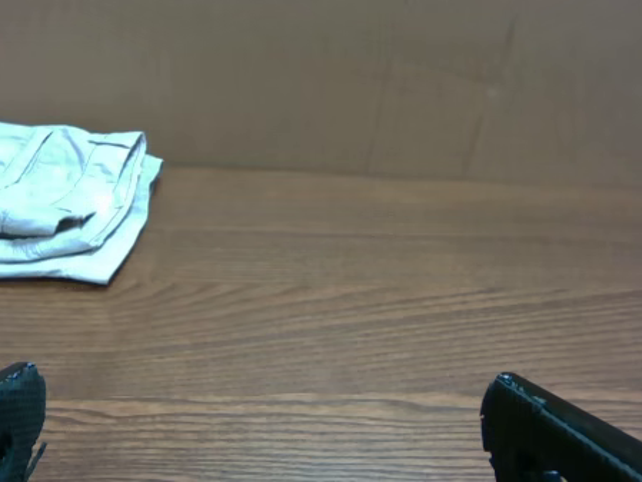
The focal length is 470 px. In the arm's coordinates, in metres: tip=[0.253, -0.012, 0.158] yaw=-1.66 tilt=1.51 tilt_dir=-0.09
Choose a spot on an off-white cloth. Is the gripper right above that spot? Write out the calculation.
Off-white cloth: at (0, 200)
Where the gripper would land: below the image
Error right in the image ≈ -0.225 m
Error up in the image ≈ 0.301 m
Image right, in the arm's axes = (cos(yaw), sin(yaw)) = (cos(-1.66), sin(-1.66)) = (-0.089, -0.996)
Image up, in the arm's axes = (-sin(yaw), cos(yaw)) = (0.996, -0.089)
Move = error right * image right + error up * image up = -0.225 * (-0.089, -0.996) + 0.301 * (0.996, -0.089) = (0.320, 0.197) m
New position = tip + move = (0.253, -0.012) + (0.320, 0.197) = (0.573, 0.185) m
Distance to move = sqrt(0.320^2 + 0.197^2) = 0.376 m
Lined up (within 0.02 m)? 0.376 >= 0.02, so no
